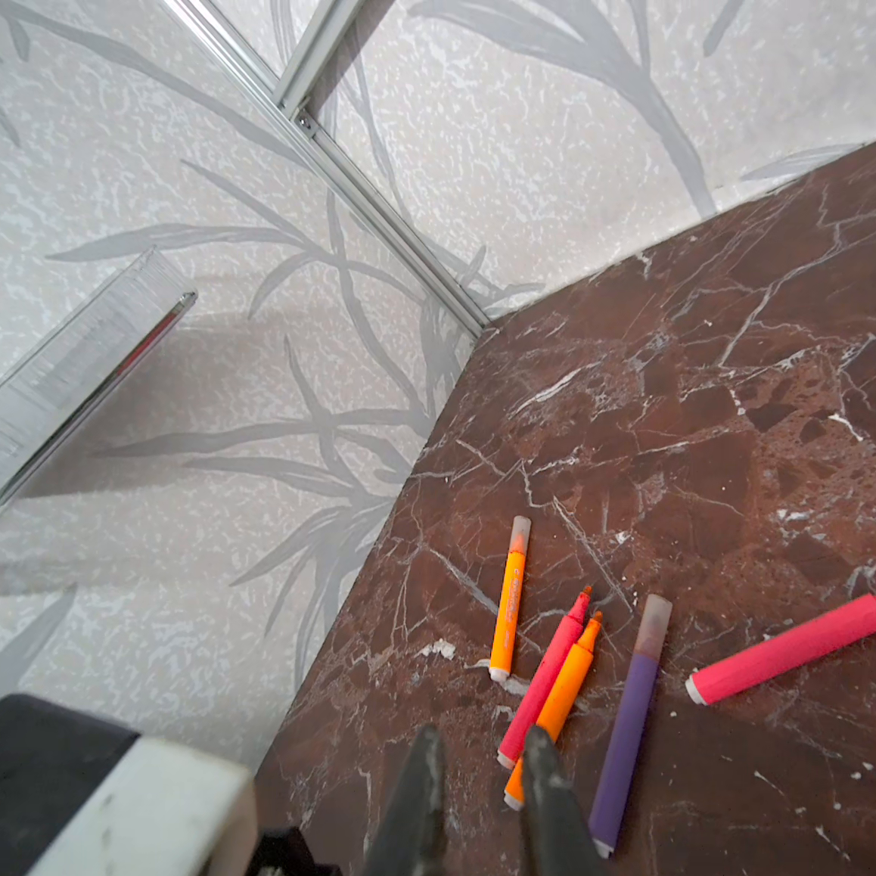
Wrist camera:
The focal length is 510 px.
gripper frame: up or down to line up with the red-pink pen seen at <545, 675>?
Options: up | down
down
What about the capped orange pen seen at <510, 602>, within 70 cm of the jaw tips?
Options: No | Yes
Yes
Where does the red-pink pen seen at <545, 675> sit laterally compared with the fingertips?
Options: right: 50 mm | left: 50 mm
right: 50 mm
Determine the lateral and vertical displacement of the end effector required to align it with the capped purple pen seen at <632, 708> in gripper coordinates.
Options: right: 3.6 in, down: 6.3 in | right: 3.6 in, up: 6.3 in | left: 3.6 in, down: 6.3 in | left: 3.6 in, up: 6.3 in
right: 3.6 in, down: 6.3 in
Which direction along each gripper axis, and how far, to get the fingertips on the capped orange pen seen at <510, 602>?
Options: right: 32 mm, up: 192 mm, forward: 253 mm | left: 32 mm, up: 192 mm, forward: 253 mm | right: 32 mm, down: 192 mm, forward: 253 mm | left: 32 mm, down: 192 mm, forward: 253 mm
right: 32 mm, down: 192 mm, forward: 253 mm
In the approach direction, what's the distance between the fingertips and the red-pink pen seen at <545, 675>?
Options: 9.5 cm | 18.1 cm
18.1 cm
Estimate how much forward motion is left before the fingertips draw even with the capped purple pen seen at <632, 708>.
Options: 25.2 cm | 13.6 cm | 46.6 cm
13.6 cm
